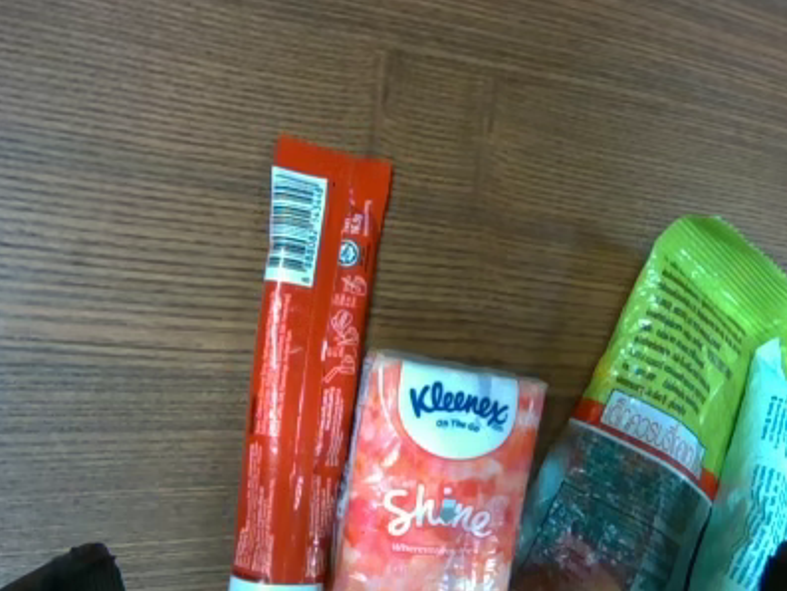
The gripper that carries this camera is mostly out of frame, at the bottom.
Measured along the approach axis, the fingertips are short of the Kleenex pack seen at (x=435, y=486) by 75 millimetres.
